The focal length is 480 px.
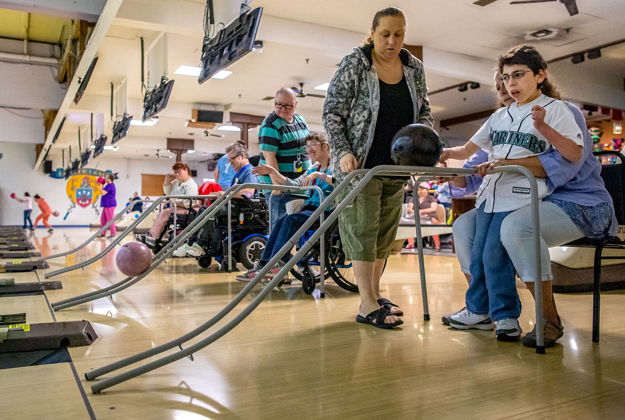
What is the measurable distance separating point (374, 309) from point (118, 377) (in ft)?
3.95

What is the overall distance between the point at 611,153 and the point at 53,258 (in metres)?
5.76

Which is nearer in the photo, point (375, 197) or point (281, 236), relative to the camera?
point (375, 197)

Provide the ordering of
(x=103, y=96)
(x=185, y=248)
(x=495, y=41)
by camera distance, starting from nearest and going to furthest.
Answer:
1. (x=185, y=248)
2. (x=495, y=41)
3. (x=103, y=96)

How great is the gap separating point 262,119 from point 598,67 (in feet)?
26.7

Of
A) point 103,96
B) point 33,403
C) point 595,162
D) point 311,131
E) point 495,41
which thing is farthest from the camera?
point 311,131

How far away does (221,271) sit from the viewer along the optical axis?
176 inches

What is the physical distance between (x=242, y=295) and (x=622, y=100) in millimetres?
12140

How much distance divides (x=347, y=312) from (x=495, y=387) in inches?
47.2

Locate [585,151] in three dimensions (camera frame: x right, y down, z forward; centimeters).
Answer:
(104, -22, 182)

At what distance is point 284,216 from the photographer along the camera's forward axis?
3494mm

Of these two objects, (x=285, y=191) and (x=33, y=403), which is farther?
(x=285, y=191)

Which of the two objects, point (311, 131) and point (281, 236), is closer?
point (281, 236)

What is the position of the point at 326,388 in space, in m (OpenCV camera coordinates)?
(0.04, 0.51, 1.37)

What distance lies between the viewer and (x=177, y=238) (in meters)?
2.78

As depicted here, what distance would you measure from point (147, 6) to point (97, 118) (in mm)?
7733

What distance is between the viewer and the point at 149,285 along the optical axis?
3549 mm

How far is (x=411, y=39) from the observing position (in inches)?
315

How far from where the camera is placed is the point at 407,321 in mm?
2291

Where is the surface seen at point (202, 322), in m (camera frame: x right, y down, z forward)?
(-0.52, 0.54, 2.29)

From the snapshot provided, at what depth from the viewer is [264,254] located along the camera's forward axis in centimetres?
337

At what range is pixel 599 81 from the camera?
10359 millimetres

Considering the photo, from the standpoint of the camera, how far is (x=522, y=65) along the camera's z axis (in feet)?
6.22
